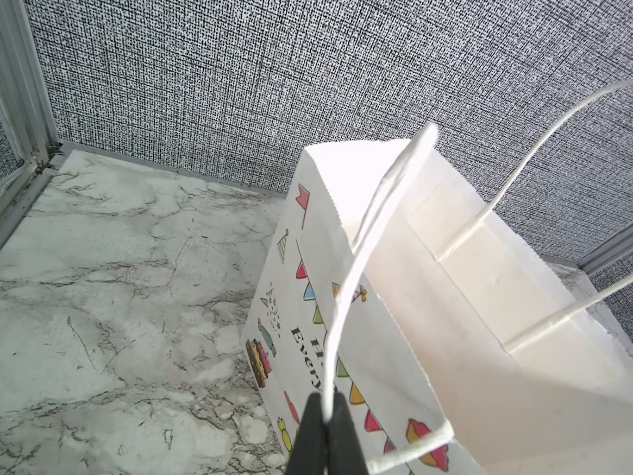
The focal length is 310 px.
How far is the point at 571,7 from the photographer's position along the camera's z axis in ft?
1.26

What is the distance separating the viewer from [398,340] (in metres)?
0.11

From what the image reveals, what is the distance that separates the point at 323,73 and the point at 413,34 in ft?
0.41

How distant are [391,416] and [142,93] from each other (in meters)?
0.48

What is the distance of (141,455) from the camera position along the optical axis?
278mm

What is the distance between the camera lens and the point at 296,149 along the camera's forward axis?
507 millimetres

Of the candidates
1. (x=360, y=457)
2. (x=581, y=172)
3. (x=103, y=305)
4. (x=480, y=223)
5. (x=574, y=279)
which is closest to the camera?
(x=360, y=457)

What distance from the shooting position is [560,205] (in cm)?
64.2

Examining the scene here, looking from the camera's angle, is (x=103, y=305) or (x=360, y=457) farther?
(x=103, y=305)

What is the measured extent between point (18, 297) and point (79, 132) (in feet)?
0.84

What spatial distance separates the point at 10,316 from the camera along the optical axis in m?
0.30

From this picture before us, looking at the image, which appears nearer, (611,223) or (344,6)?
(344,6)

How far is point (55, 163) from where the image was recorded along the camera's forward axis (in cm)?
42.5

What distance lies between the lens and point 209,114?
0.46m

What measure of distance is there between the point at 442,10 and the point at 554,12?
149mm

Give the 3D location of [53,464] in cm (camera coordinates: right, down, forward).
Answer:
(-21.3, 17.1, 25.6)

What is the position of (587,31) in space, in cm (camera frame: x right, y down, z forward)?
(36.6, -26.0, 40.6)

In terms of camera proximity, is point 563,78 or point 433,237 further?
point 563,78

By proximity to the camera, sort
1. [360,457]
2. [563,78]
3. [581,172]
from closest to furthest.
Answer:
[360,457]
[563,78]
[581,172]

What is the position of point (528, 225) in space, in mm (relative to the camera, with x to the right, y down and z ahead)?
(470, -25, 679)

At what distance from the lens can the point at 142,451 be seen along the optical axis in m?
0.28

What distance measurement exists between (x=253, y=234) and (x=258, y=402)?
216mm

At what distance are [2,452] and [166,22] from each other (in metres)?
0.43
